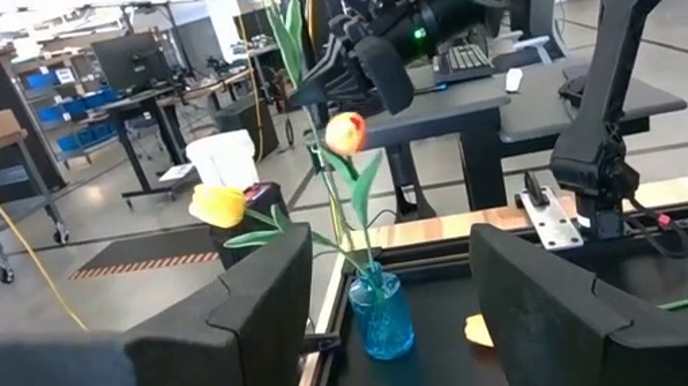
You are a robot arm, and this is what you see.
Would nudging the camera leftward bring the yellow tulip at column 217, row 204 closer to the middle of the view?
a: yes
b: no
a: yes
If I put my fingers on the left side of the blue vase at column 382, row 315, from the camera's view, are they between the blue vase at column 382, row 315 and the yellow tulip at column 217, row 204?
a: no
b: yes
b: yes
